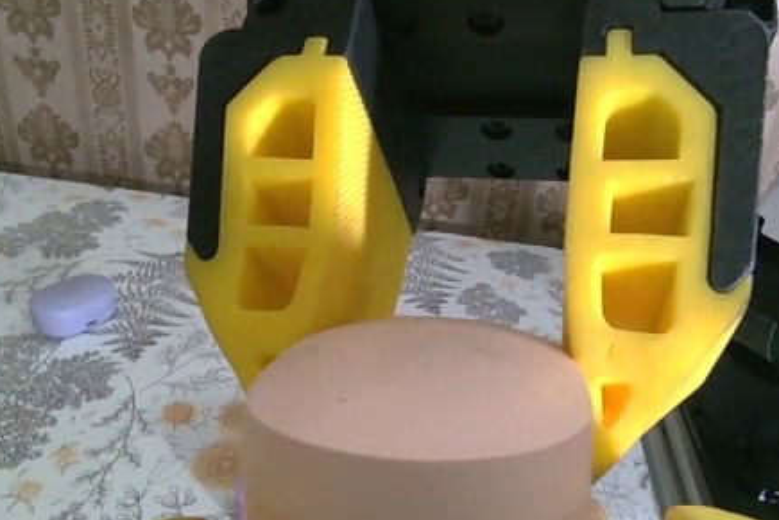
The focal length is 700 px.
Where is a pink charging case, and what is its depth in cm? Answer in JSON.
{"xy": [419, 506], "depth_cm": 6.2}
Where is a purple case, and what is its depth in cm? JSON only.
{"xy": [74, 303], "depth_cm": 48.5}
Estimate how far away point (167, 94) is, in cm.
71.4
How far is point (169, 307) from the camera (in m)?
0.536
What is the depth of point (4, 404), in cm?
42.6
